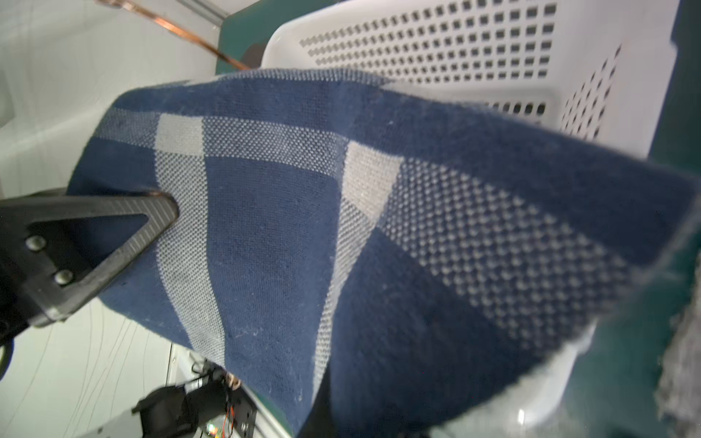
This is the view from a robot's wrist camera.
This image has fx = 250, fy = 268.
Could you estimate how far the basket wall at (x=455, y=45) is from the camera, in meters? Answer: 0.218 m or so.
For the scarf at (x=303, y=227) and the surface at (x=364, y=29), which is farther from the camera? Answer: The surface at (x=364, y=29) is the more distant one.
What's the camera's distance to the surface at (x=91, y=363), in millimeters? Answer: About 560 mm.
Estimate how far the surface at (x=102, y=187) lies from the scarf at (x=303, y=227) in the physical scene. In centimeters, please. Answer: About 13.3 cm.
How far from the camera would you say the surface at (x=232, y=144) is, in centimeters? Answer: Around 13.9 cm.
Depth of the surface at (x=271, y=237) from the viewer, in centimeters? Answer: Roughly 13.8 cm.
